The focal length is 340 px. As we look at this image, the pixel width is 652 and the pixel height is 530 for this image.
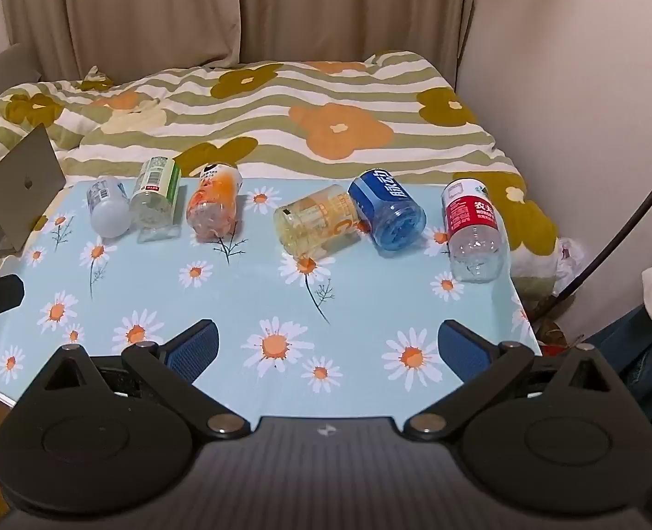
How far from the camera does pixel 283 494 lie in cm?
4.2

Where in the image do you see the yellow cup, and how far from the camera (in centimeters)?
[316, 223], 35.8 centimeters

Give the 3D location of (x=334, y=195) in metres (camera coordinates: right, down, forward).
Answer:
(0.010, -0.076, 0.373)

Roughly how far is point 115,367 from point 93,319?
0.33 m

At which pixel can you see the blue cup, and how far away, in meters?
[388,210], 0.363 meters

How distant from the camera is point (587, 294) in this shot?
67.8cm

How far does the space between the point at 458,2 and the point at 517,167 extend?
748 mm

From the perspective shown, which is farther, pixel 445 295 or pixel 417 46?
pixel 417 46

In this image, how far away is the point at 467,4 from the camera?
3.238ft

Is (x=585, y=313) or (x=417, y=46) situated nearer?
(x=585, y=313)

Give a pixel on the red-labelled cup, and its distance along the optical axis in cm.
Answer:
(473, 230), 34.9 cm

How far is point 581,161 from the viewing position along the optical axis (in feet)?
2.15

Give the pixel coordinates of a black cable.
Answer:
(634, 217)

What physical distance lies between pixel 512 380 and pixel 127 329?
365 mm

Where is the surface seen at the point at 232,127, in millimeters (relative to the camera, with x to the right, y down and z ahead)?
(-258, -375, 862)

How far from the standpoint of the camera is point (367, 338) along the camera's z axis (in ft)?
1.08

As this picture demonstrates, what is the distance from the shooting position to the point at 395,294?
14.28 inches

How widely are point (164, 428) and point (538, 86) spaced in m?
1.11

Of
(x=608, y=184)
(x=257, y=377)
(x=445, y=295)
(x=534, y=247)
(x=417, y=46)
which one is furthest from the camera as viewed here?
(x=417, y=46)

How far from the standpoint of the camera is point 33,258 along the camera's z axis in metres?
0.37

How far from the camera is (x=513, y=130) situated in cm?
93.9

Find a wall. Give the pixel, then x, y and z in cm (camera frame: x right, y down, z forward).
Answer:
(574,74), at (63.9, -47.2, 59.9)
